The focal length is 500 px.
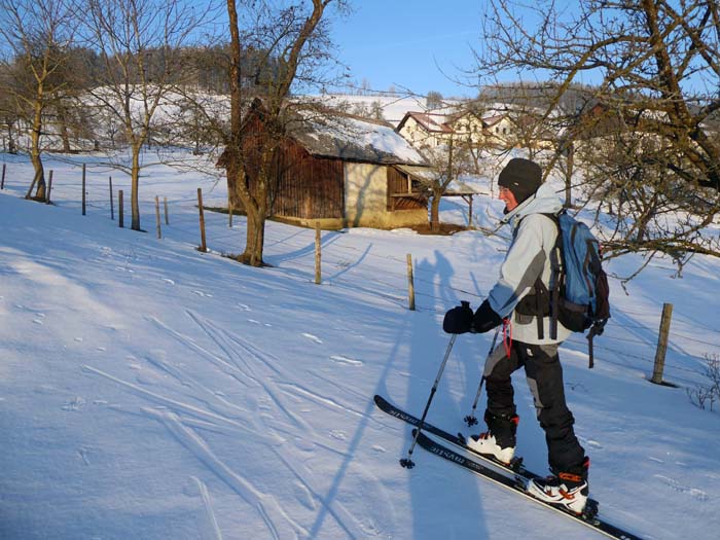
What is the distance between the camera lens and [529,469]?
3.77m

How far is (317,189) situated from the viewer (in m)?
25.8

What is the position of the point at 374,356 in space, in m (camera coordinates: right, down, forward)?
(0.18, 1.04, 6.05)

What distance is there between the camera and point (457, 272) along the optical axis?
60.4ft

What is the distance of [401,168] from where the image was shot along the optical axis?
91.6 ft

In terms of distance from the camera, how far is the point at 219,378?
189 inches

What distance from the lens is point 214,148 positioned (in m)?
14.8

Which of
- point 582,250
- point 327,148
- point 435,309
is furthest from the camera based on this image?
point 327,148

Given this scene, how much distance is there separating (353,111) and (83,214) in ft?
40.2

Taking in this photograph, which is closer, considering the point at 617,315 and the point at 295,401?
the point at 295,401

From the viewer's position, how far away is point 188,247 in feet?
51.2

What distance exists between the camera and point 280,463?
344 cm

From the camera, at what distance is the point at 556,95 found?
4695 millimetres

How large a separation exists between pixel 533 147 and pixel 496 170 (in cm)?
46

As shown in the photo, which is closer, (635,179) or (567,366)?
(635,179)

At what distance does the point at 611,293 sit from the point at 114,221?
61.2 feet

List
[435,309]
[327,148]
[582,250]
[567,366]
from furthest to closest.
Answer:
[327,148] > [435,309] > [567,366] > [582,250]

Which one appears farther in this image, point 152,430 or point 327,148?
point 327,148

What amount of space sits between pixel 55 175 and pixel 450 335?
38.4 meters

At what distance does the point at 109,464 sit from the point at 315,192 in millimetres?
23237

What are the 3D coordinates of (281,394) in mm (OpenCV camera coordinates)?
(-716, 1132, 4578)

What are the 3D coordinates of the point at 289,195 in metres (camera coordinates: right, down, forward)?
(-3.75, -3.94, 26.80)

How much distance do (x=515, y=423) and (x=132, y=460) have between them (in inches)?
103
